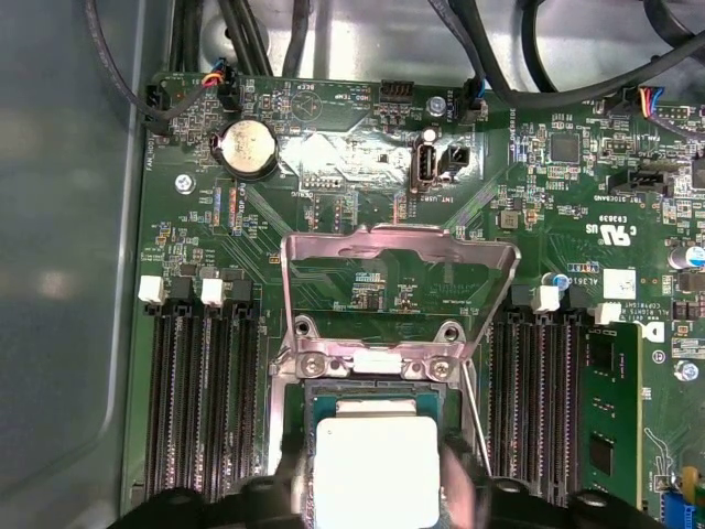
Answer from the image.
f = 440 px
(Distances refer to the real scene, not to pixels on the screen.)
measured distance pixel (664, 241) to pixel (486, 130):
8.3 centimeters
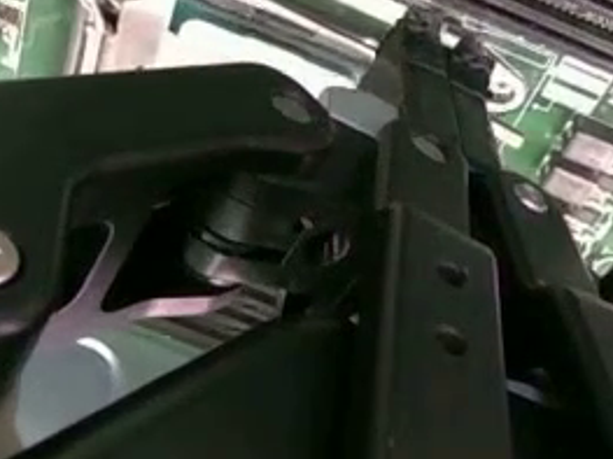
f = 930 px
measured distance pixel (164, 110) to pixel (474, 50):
7.1 centimeters
